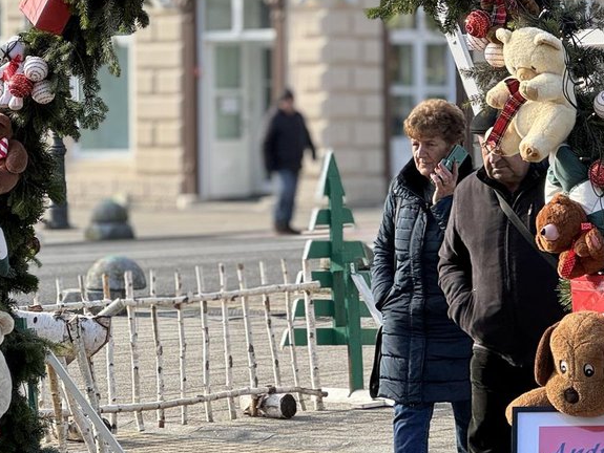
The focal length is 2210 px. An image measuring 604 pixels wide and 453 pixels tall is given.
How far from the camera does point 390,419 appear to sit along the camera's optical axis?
12027mm

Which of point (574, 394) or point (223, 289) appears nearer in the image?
point (574, 394)

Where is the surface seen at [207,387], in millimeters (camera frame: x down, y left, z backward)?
(890, 522, -12176)

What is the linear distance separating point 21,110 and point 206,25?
74.6 feet

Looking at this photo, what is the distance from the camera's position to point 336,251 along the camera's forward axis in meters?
12.6

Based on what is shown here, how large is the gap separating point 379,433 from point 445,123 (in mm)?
3392

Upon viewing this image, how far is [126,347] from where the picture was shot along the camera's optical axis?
14863mm

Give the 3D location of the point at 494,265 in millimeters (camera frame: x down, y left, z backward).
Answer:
(132, -645, -7394)

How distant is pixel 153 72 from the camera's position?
30.9 m

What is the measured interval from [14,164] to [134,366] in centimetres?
371

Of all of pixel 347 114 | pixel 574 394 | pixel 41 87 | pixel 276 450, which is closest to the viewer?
pixel 574 394

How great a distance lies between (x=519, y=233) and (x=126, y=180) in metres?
24.6

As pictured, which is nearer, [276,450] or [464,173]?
[464,173]

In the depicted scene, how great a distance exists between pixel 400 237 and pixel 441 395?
664 millimetres

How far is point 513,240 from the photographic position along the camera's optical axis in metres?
7.35

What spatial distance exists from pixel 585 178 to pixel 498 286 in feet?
2.92

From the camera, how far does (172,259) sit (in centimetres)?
2237

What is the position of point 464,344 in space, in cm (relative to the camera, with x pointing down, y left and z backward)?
(46, -64, -861)

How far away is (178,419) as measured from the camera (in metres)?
12.3

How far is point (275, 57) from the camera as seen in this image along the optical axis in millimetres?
30025

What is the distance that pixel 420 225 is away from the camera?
8.69 meters

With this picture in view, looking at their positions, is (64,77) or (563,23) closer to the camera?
(563,23)

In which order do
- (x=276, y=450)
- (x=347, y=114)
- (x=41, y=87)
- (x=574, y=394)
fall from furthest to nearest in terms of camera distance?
(x=347, y=114), (x=276, y=450), (x=41, y=87), (x=574, y=394)
